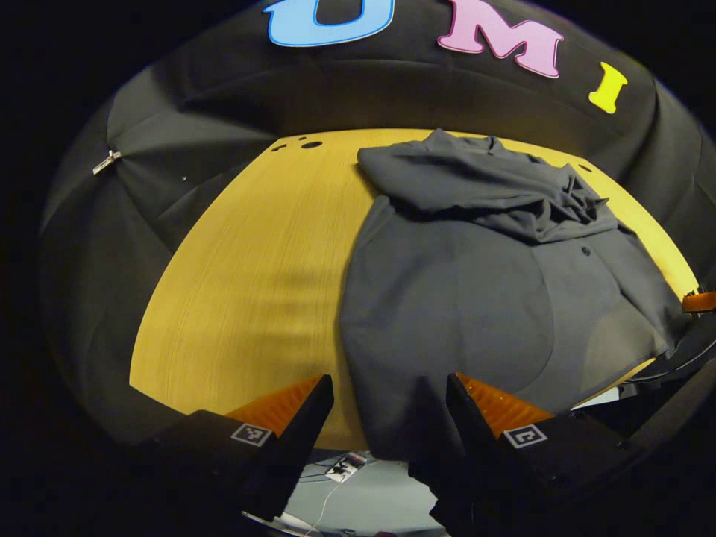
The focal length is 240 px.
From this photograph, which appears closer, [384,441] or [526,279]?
[384,441]

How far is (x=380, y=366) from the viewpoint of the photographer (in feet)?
0.539

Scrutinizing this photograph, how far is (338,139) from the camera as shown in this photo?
0.529m

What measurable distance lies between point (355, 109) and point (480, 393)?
0.693 m

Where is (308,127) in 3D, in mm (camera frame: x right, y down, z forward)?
(-157, -453, 565)

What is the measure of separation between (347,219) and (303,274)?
0.332 ft

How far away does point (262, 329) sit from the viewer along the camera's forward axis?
0.200 m

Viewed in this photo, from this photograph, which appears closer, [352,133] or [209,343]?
[209,343]

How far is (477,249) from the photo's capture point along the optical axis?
22.7 centimetres

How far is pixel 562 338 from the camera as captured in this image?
14.7cm

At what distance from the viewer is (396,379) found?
15.6 cm

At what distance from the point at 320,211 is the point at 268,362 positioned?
0.720 ft

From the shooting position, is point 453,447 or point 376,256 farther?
point 376,256

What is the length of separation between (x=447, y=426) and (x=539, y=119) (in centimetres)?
80.7

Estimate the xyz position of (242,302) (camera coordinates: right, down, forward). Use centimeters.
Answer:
(-12.0, 3.8, 22.2)

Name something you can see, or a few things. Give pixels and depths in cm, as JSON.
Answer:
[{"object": "dark grey collared shirt", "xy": [482, 291], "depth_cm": 19.5}, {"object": "yellow wooden table", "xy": [243, 283], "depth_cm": 23.9}]

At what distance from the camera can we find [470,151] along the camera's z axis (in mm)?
439

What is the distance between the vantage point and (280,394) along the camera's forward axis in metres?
0.112
